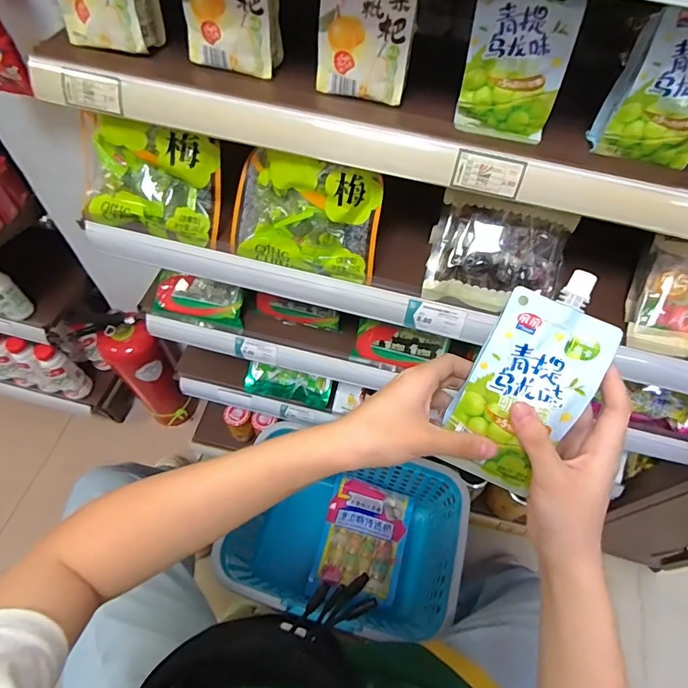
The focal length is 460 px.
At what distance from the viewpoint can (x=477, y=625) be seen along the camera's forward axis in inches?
25.57

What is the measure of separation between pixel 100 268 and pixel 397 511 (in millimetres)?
820

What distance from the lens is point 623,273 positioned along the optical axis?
553 mm

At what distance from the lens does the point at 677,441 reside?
0.697 meters

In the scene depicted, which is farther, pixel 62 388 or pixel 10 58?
pixel 62 388

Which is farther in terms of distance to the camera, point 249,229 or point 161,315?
point 161,315

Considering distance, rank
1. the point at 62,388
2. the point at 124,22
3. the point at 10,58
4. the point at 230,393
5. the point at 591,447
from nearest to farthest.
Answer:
the point at 591,447
the point at 124,22
the point at 10,58
the point at 230,393
the point at 62,388

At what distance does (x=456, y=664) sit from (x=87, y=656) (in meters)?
0.453

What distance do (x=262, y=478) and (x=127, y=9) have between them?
17.61 inches

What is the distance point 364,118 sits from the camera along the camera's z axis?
454mm

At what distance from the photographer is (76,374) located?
109.3 centimetres

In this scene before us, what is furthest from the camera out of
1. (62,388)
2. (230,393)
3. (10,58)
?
(62,388)

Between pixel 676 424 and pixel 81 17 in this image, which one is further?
pixel 676 424

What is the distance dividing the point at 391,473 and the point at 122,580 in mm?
599

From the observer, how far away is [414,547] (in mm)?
929

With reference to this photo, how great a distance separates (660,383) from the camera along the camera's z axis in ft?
1.732

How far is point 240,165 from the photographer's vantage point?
1.728ft

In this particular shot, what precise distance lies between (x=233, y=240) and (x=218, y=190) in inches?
2.39

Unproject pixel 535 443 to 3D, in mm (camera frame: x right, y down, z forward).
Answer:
(137, 71, 327)

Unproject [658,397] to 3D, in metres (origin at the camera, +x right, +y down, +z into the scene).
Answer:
(0.444, 0.075, 0.642)

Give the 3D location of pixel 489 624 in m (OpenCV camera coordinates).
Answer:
(0.203, 0.388, 0.644)

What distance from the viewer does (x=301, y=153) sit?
0.478 metres

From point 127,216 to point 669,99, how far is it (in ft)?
1.855
